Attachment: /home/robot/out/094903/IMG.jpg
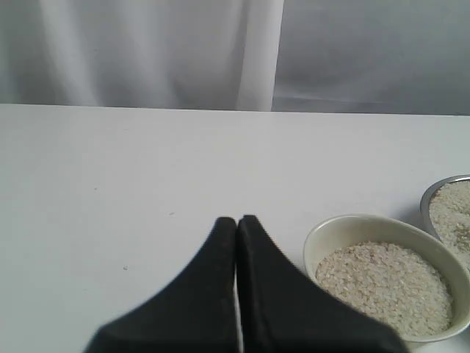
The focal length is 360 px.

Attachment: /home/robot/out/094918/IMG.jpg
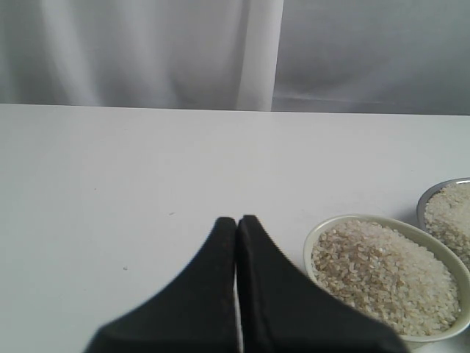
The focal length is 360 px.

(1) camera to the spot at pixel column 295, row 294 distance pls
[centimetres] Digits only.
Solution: 7.1
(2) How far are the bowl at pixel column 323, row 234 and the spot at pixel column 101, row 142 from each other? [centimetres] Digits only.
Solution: 36.7
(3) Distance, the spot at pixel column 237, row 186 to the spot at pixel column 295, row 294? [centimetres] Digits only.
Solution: 38.8
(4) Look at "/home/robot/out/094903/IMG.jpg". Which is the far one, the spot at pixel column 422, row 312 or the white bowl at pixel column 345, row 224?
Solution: white bowl at pixel column 345, row 224
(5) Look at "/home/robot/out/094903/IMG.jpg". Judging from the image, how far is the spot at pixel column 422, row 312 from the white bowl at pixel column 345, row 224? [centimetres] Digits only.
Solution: 9.1
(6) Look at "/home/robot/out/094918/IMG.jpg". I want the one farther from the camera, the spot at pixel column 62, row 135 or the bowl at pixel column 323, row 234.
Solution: spot at pixel column 62, row 135
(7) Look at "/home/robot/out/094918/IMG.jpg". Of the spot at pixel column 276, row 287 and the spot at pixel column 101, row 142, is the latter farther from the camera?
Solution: Yes.
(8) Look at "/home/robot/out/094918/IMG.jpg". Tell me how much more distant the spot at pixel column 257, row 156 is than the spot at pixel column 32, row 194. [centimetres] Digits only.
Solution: 7.9
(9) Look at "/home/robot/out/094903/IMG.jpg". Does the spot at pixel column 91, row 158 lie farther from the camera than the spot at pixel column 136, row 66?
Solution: No.
